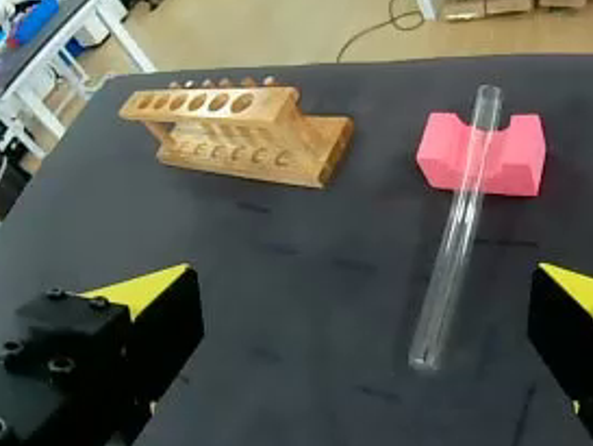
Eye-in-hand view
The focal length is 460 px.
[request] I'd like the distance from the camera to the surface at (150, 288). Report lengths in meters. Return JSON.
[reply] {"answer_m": 0.098}
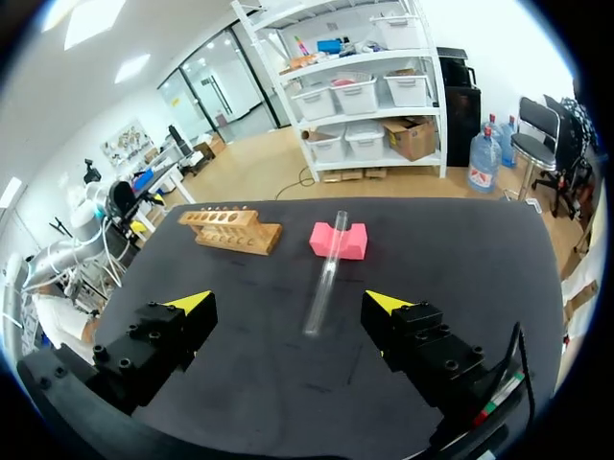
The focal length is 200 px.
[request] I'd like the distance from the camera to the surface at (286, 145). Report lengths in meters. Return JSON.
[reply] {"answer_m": 2.785}
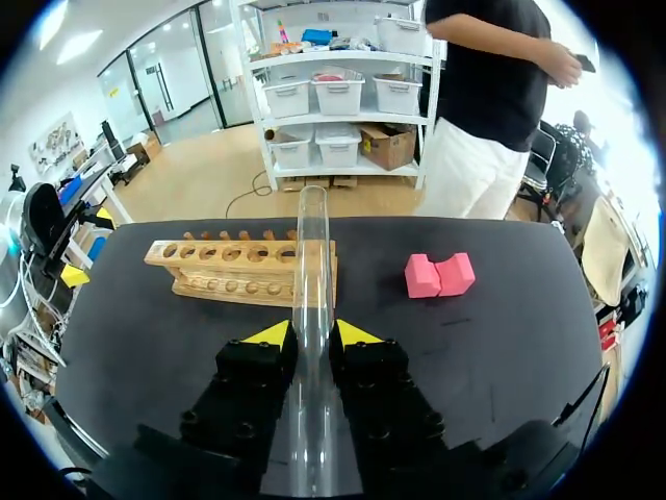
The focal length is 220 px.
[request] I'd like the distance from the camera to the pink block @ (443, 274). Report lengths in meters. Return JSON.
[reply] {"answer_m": 0.246}
